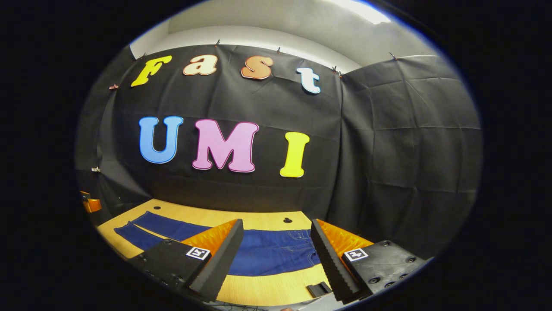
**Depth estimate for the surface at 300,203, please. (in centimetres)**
Roughly 93.5 cm from the viewpoint.

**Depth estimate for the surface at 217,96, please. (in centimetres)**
Roughly 71.1 cm from the viewpoint.

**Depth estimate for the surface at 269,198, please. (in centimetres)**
Roughly 85.7 cm from the viewpoint.

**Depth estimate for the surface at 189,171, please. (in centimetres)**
Roughly 70.5 cm from the viewpoint.

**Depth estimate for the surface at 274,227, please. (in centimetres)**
Roughly 68.0 cm from the viewpoint.

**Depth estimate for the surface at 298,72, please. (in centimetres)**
Roughly 87.7 cm from the viewpoint.

